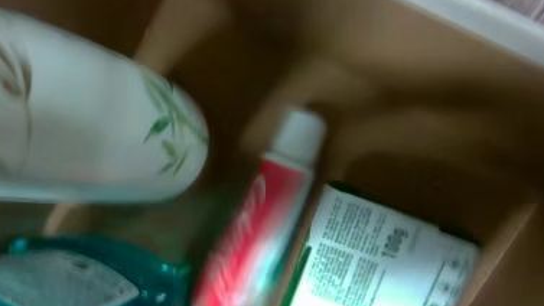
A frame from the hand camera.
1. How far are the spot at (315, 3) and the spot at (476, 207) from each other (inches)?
4.2
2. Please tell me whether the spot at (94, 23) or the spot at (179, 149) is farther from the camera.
spot at (94, 23)
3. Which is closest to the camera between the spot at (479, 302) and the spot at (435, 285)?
spot at (435, 285)
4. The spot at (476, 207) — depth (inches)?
7.7
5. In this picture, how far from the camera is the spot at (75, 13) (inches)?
6.6
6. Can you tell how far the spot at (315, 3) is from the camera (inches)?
5.9
